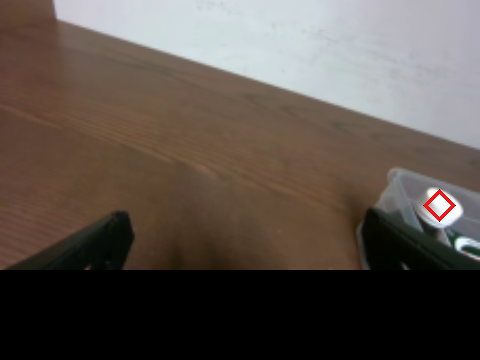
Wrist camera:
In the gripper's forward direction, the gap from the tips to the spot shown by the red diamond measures 0.092 m.
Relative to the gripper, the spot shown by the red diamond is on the right.
